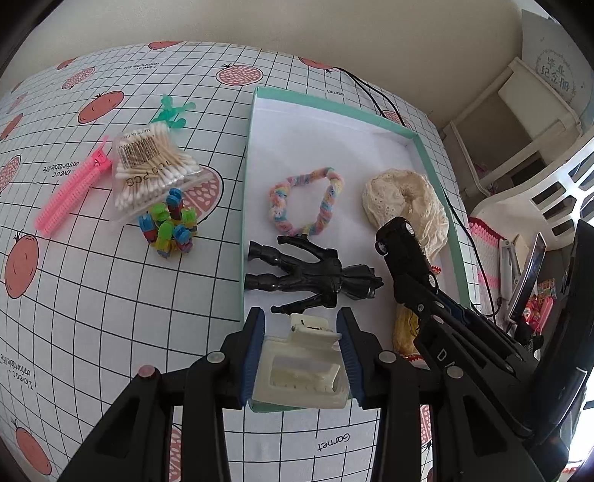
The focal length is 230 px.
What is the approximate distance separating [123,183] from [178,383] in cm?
15.1

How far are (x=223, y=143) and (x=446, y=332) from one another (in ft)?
0.77

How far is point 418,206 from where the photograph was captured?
0.627ft

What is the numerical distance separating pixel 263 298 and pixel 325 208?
0.266 ft

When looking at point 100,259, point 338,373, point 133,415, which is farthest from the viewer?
point 100,259

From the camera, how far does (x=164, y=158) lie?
15.6cm

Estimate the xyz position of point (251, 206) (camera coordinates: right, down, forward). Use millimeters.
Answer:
(-38, -29, 190)

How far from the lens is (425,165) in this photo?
268mm

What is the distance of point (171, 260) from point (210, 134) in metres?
0.13

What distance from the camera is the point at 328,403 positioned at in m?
0.09

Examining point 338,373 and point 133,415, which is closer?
point 133,415

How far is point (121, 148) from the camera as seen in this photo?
13.8 centimetres

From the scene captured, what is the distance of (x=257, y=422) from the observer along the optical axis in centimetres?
13.1

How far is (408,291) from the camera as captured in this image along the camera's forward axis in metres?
0.15

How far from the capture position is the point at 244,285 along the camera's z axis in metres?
0.14

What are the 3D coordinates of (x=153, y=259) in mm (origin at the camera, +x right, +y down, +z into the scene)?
(-109, 12, 153)

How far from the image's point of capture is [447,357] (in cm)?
7.9

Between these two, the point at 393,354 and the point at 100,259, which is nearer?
the point at 393,354

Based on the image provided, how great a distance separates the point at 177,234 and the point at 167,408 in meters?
0.10

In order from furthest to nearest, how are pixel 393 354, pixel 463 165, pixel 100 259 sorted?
pixel 463 165
pixel 100 259
pixel 393 354

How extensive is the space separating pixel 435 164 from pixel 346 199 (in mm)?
223

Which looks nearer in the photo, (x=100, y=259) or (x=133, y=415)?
(x=133, y=415)

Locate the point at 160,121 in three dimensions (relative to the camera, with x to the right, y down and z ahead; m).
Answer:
(-0.127, -0.113, 0.170)
